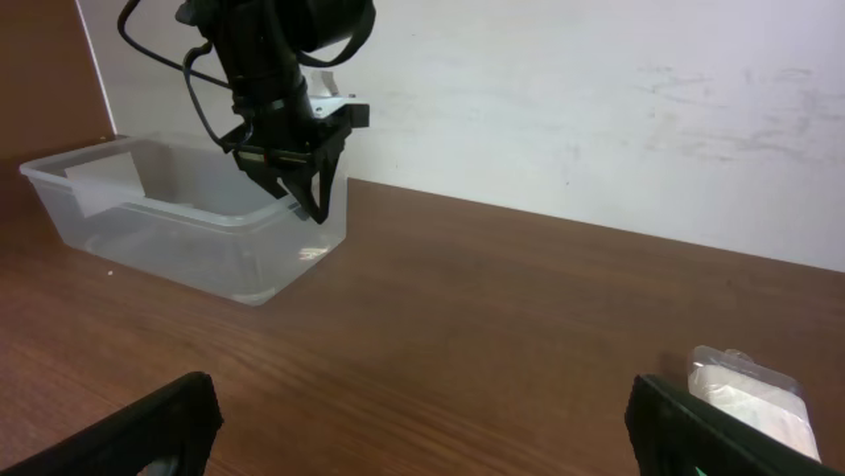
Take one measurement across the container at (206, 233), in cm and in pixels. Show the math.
Real size ≈ 33.0 cm
Opposite edges: (39, 193), (342, 239)
Size in pixels = √((342 − 39)² + (239 − 193)²) = 306 px
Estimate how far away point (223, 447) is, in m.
0.277
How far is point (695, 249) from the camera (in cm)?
54.3
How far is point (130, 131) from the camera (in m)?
0.961
